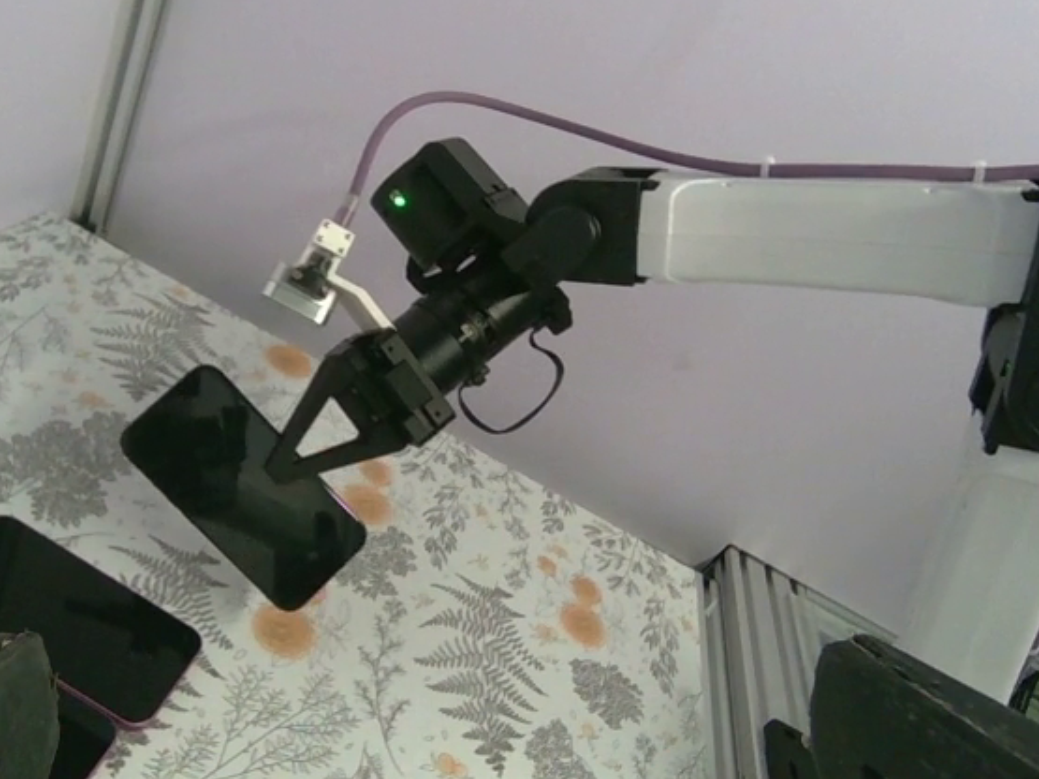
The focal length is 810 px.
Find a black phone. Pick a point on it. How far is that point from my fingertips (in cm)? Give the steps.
Where the fingertips would meet: at (434, 680), depth ≈ 9.5 cm
Black phone: at (197, 444), depth ≈ 47.8 cm
Ahead = object depth − fingertip depth = 47.8 − 9.5 = 38.3 cm
Right of the fingertips ≈ -13.3 cm
Down from the fingertips ≈ 0.0 cm
Distance = √(ahead² + right² + down²) = √(38.3² + (-13.3)² + 0.0²) = 40.5 cm
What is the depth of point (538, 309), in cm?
50.0
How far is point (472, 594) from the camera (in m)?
0.614
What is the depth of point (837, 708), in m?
0.089
